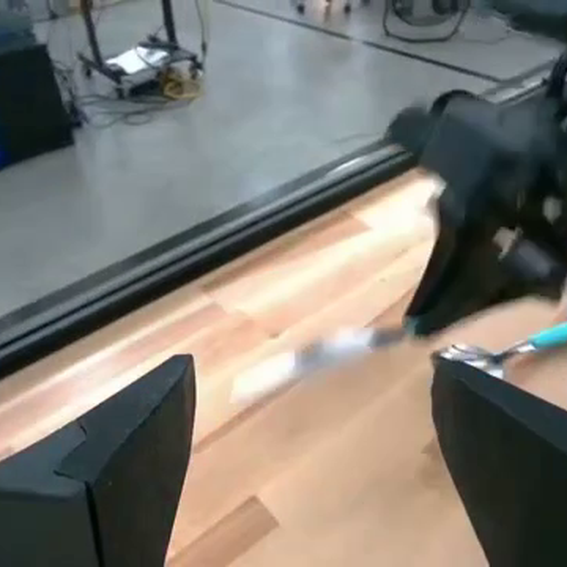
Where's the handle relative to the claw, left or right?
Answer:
It's right for the handle.
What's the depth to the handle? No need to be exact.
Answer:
37 cm from the camera.
